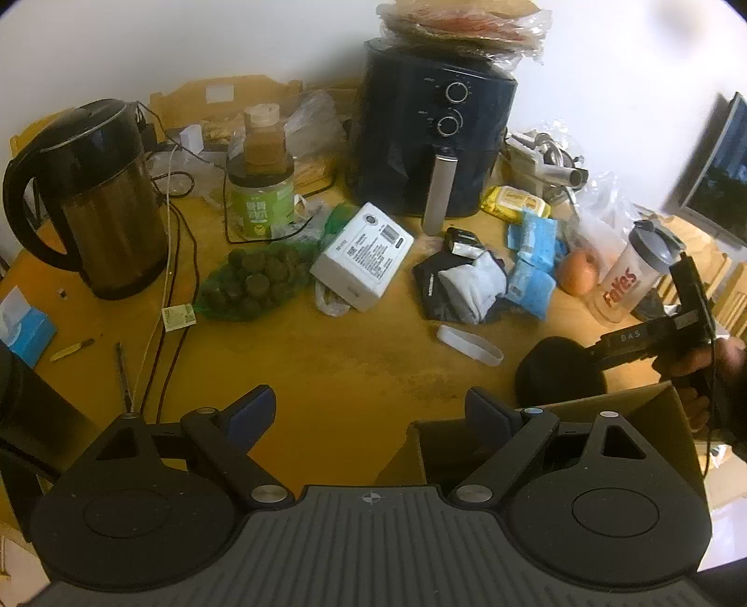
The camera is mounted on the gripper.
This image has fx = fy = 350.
[request] Suppose a leash fixed at the camera lets a toy go as far as the kettle at most. Could the toy get to the apple?
[reply] no
[request] To bring the air fryer horizontally closer to the kettle, is moving it rightward in the image the wrong way?
[reply] yes
[request] If the air fryer shifted slightly left in the frame, would the horizontal distance between the air fryer and the apple shrink?
[reply] no
[request] Between the apple and the image centre, which has the smaller pixel x-coordinate, the object or the centre?
[reply] the centre
[request] In a camera coordinate system whose z axis points into the scene, would the kettle sit at a lower z than the air fryer?
[reply] yes
